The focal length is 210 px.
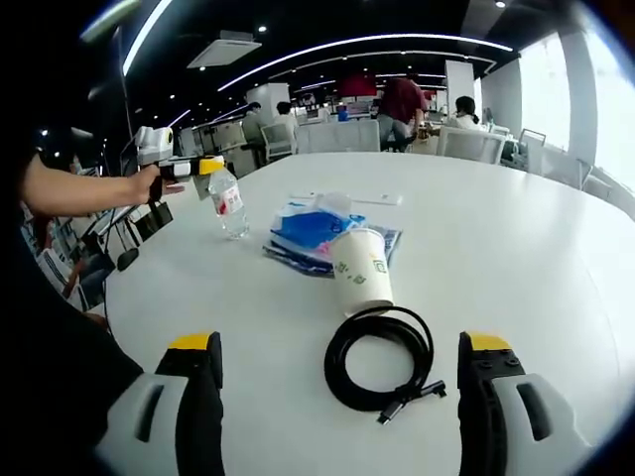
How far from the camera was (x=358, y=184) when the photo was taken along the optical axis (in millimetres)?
597

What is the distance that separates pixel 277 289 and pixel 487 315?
0.941 feet

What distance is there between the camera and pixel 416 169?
2.263 ft

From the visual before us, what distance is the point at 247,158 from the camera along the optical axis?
12.307 ft

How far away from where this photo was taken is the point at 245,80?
12.589 ft

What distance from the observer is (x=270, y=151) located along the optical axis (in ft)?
9.387

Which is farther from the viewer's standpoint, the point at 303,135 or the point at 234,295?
the point at 303,135

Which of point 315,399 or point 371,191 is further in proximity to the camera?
point 371,191

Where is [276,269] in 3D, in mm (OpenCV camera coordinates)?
(-90, 44, 324)

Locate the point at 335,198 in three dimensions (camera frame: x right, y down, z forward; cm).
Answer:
(0.4, -6.3, 30.5)

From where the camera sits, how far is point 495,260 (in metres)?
0.267

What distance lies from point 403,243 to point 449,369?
0.723 feet

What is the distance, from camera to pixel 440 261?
11.43 inches

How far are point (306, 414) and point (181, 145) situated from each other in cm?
598.0

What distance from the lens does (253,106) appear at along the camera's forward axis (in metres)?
3.083

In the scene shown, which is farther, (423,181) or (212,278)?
(423,181)

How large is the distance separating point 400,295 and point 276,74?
594.4cm

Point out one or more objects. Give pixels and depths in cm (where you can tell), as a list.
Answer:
- big white oval table [497,248]: 28.8 cm
- coiled black cable [379,358]
